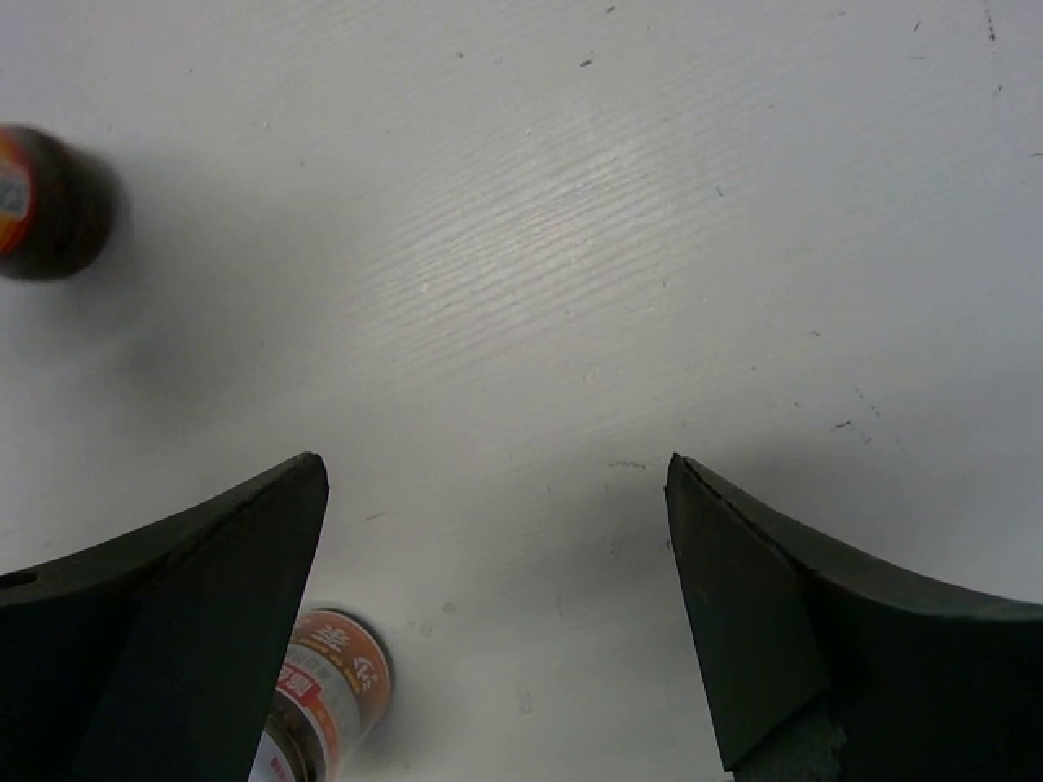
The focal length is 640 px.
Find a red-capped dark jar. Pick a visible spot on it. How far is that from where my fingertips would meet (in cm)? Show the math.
Where the fingertips would meet: pixel (494, 471), depth ≈ 14.9 cm
Red-capped dark jar: pixel (56, 191), depth ≈ 26.5 cm
Ahead = object depth - fingertip depth = 26.5 - 14.9 = 11.6 cm
Right of the fingertips ≈ -19.0 cm
Down from the fingertips ≈ -10.5 cm
Straight-line distance = √(ahead² + right² + down²) = √(11.6² + (-19.0)² + (-10.5)²) = 24.6 cm
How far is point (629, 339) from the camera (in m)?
0.257
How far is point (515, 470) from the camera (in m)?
0.271
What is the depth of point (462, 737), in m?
0.288
